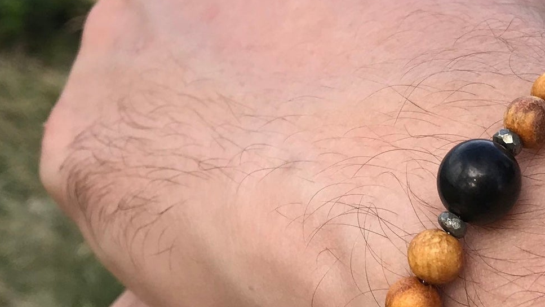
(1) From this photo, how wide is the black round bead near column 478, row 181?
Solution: 1.2 centimetres
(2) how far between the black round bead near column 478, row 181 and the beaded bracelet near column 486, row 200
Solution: 0.3 centimetres
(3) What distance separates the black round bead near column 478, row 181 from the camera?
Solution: 18.6 centimetres
